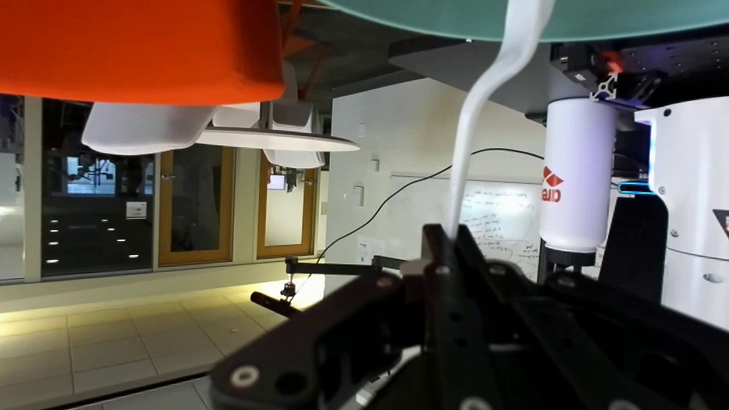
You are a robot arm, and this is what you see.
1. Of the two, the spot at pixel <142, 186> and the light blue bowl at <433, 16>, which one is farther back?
the spot at pixel <142, 186>
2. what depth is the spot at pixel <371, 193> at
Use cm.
348.8 cm
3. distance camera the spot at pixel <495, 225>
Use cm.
263.2 cm
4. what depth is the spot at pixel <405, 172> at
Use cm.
318.5 cm
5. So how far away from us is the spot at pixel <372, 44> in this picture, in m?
2.584 m
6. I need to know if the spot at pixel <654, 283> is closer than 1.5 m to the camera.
yes
